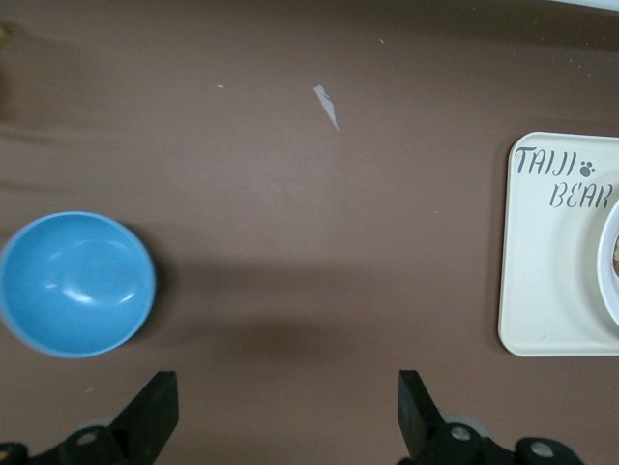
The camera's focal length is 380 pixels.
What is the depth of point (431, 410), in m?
0.117
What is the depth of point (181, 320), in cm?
40.5
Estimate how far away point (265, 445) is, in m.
0.422
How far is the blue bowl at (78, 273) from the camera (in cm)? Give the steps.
Physical size ~ 13.6 cm
Edges: (77, 211), (77, 356)
Size in the image = 356 - 211 = 145 px
Depth = focal length * physical size / size in the image = 380 * 13.6 / 145 = 35.6 cm
